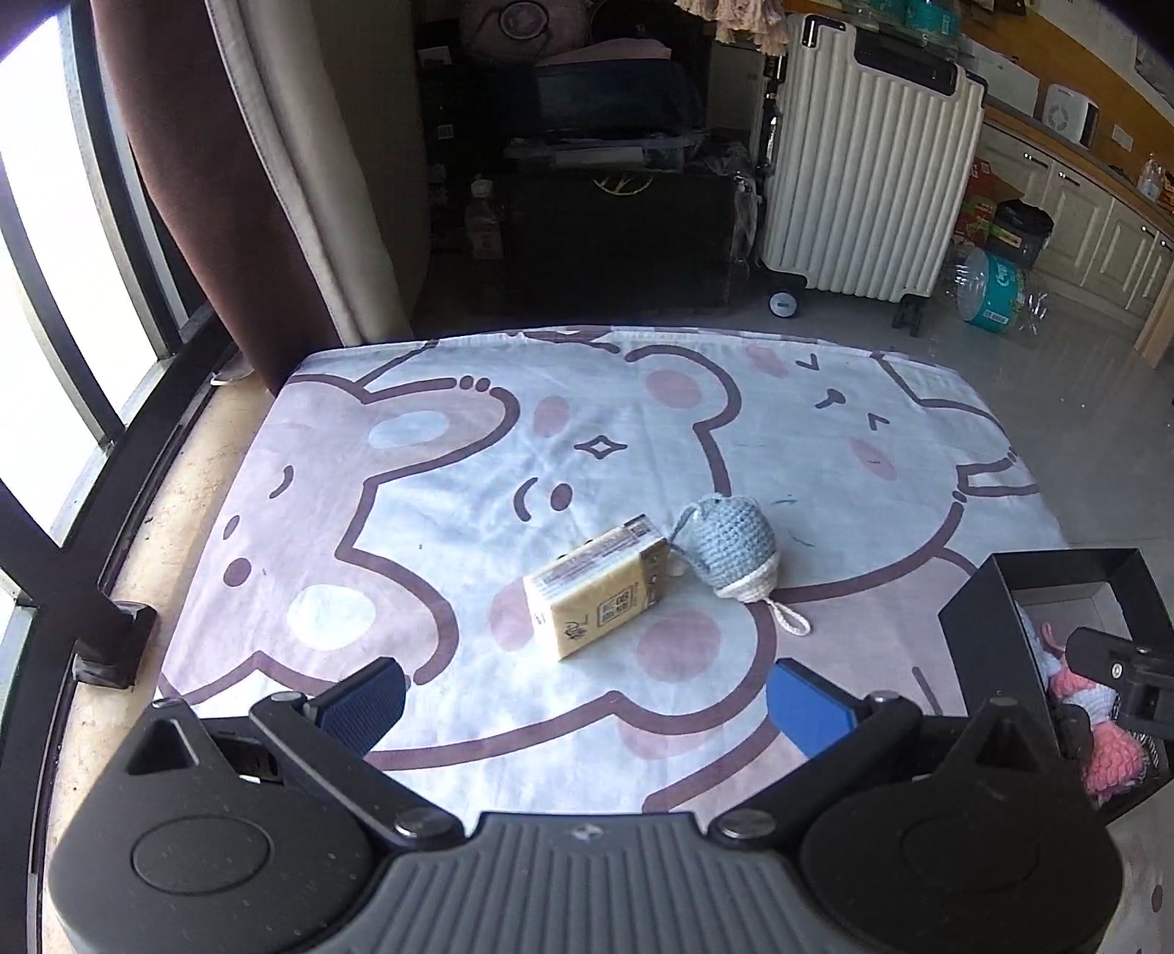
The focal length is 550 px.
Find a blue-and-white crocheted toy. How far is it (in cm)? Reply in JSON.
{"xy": [727, 547], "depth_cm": 29.1}
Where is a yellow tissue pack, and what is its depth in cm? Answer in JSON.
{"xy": [599, 593], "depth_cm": 27.0}
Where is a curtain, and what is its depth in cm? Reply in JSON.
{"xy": [221, 184], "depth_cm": 28.5}
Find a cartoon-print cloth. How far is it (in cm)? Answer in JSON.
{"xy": [514, 441], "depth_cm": 40.5}
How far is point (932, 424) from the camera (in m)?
0.433
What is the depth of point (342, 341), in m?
0.482
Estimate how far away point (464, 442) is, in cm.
40.6
